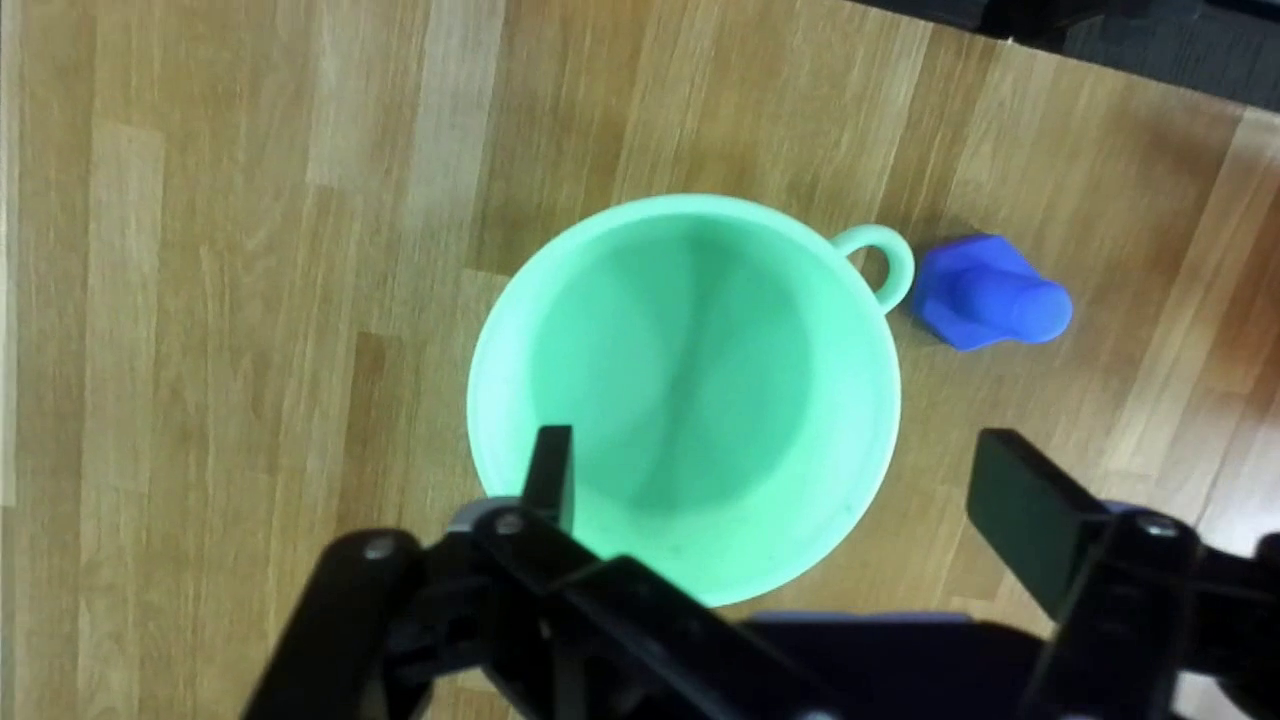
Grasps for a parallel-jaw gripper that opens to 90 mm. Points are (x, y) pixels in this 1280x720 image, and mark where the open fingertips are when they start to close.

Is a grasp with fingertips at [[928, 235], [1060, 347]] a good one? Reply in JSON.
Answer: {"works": true}

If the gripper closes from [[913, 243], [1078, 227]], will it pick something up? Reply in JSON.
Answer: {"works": false, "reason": "slips"}

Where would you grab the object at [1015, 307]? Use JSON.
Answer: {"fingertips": [[948, 235], [1030, 366]]}

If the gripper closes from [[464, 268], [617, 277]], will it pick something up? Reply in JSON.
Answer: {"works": false, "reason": "slips"}

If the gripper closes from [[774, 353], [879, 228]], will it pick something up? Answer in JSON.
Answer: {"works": true}

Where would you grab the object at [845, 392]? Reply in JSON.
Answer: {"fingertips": [[735, 305], [844, 185]]}

